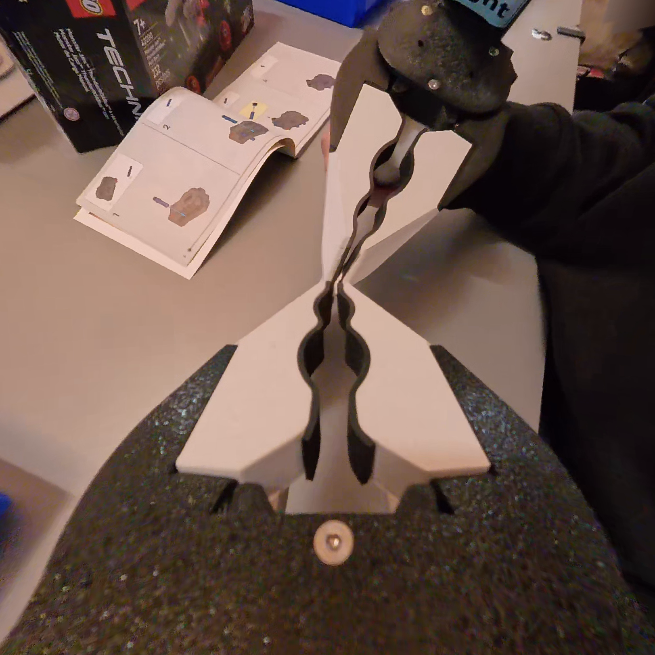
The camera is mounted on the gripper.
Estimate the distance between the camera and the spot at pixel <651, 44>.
77.8 cm

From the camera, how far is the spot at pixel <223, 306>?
27.0 cm

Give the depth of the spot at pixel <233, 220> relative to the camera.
30.8 cm

